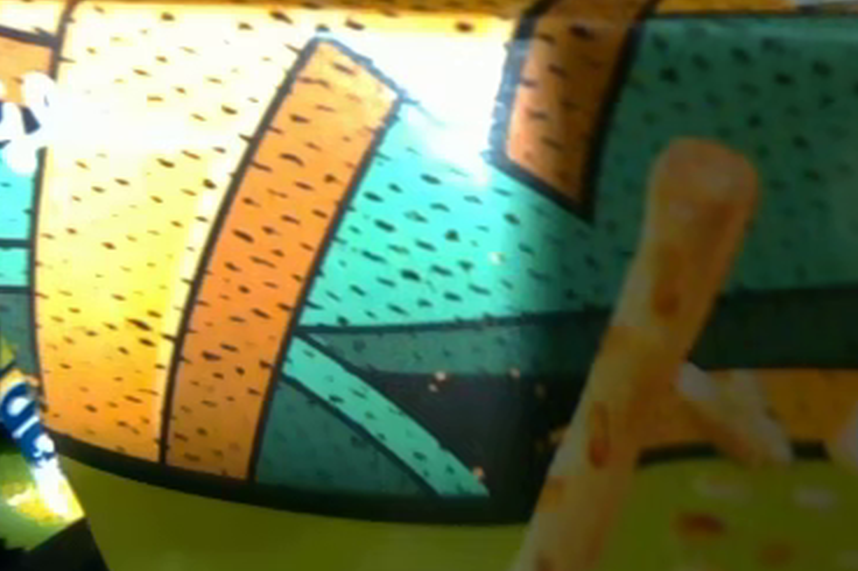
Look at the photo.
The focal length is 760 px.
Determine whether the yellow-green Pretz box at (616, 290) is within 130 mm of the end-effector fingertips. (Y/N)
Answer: Y
